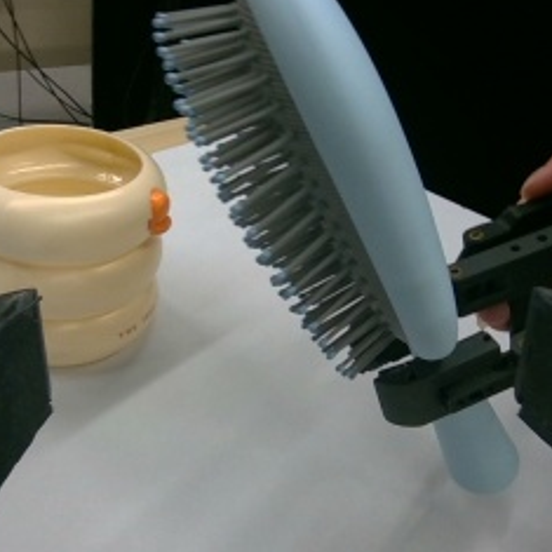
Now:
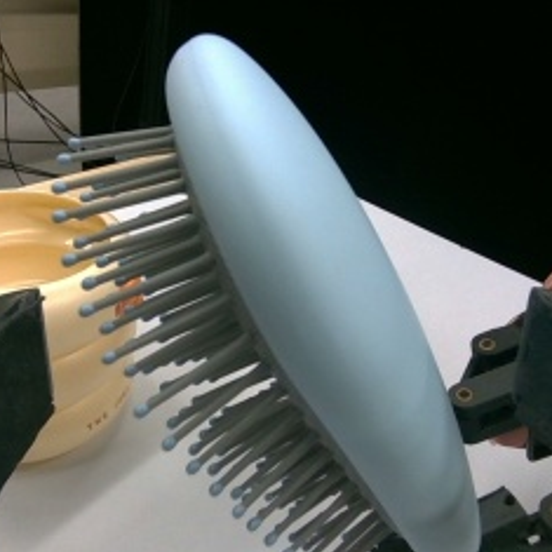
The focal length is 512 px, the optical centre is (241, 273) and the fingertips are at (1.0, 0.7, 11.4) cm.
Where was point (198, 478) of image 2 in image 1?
[226, 376]
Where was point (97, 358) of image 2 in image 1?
[129, 272]
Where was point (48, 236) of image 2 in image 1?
[82, 170]
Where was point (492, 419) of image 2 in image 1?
[478, 291]
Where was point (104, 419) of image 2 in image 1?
[134, 330]
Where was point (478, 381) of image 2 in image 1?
[467, 262]
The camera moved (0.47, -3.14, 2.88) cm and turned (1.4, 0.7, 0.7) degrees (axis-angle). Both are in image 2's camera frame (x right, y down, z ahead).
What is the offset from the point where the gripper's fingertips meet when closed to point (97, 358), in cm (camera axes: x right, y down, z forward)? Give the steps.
Match in image 1: (129, 272)
Lens distortion: small
Corrected for the turn = (129, 272) rotated by (-1.4, -0.7, -0.7) degrees = (122, 286)
Parallax in y = 286 - 358 = -72 px
Pixels from centre = 286 - 273 = 13 px
Depth = (focal length * move down - pixels from centre * move ahead) / parallax = (512 * (-3.14) - 13 * 2.88) / (-72) = (-1607.68 - 37.44) / (-72) = -1645.12 / (-72) = 22.8 cm
Right of the camera = (x - centre x) * depth / focal length = (97 - 241) * 22.8 / 512 = -6.4 cm
Down from the camera = (y - centre y) * depth / focal length = (358 - 273) * 22.8 / 512 = 3.8 cm
From the fingertips = (right, down, depth) - fingertips = (-6.4, 3.8, 22.8) - (1.0, 0.7, 11.4) = (-7.4, 3.1, 11.4) cm
Between the fingers? no
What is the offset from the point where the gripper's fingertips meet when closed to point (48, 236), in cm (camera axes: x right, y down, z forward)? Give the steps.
Match in image 1: (82, 170)
Lens distortion: small
Corrected for the turn = (82, 170) rotated by (-1.4, -0.7, -0.7) degrees = (75, 185)
Parallax in y = 185 - 236 = -51 px
Pixels from centre = 185 - 273 = -88 px
Depth = (focal length * move down - pixels from centre * move ahead) / parallax = (512 * (-3.14) - (-88) * 2.88) / (-51) = (-1607.68 - (-253.44)) / (-51) = -1354.24 / (-51) = 26.6 cm
Right of the camera ~ -10.2 cm
Down from the camera ~ -2.0 cm
From the fingertips = (right, down, depth) - fingertips = (-10.2, -2.0, 26.6) - (1.0, 0.7, 11.4) = (-11.2, -2.7, 15.2) cm
Between the fingers? no
